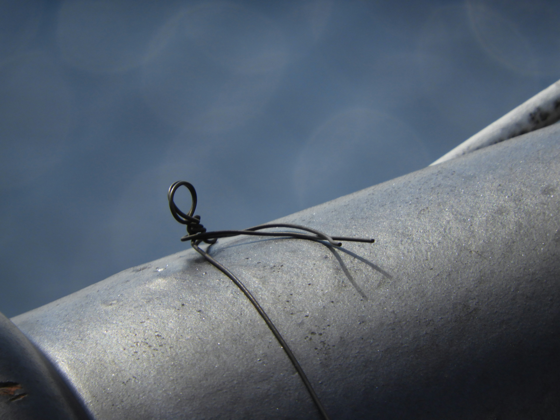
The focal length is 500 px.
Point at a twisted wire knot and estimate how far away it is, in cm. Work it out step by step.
Location: (189, 216)
Endpoints: (173, 183), (206, 243)
Size in the image = √((206 - 173)² + (243 - 183)²) = 68 px
Real size ≈ 2.0 cm
Depth = focal length · real size / size in the image = 500 · 2.0 / 68 = 14.7 cm
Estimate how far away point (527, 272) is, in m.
0.11
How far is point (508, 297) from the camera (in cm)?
10.8
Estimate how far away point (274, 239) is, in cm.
13.4
